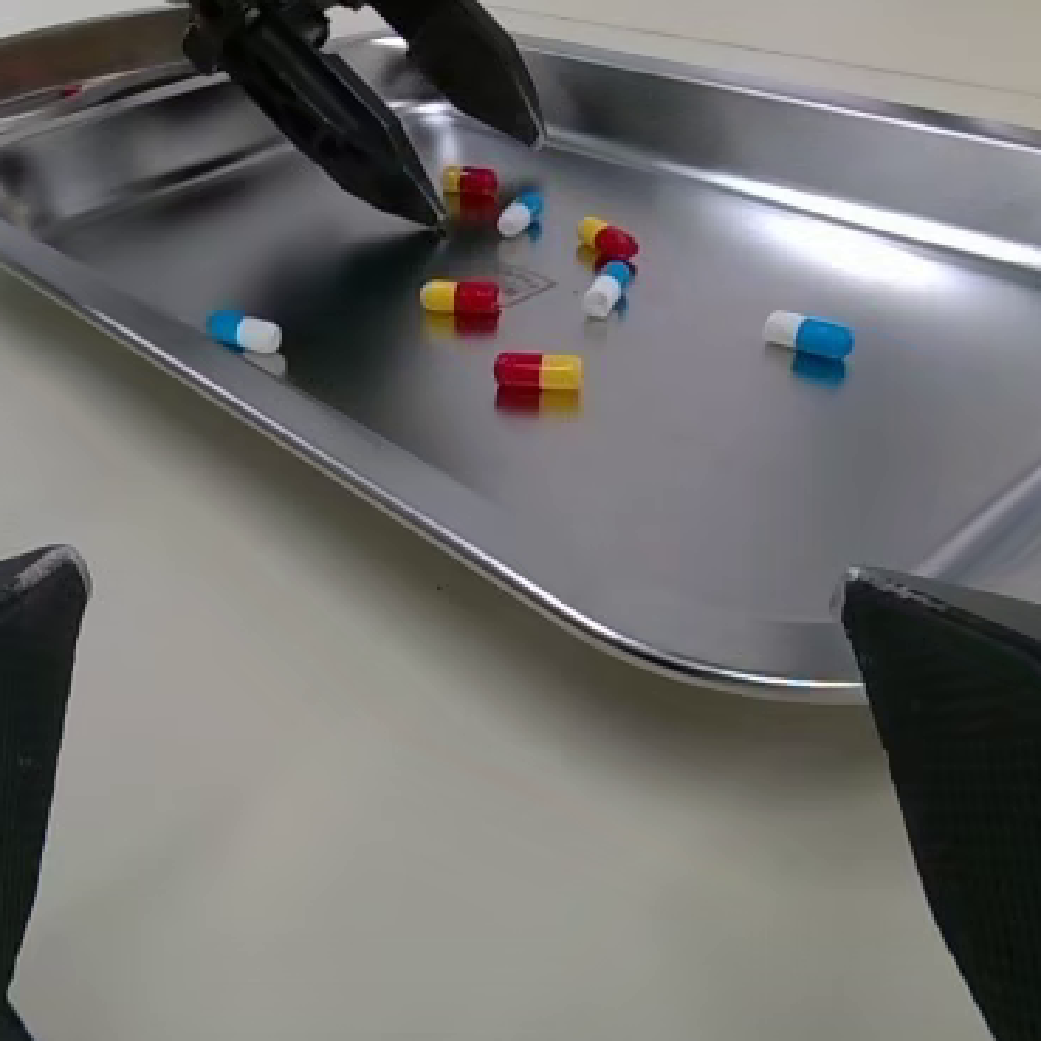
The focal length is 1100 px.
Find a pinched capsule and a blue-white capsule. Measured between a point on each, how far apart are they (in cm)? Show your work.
Pinched capsule: pixel (602, 238), depth ≈ 28.1 cm
Blue-white capsule: pixel (816, 337), depth ≈ 23.2 cm
Gap across the image ≈ 4.9 cm
Depth gap = 28.1 − 23.2 = 4.9 cm
Total distance = √(gap across the image² + depth gap²) = √(4.9² + 4.9²) = 6.9 cm
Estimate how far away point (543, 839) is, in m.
0.14
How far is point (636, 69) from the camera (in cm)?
33.4
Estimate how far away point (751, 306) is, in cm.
25.9
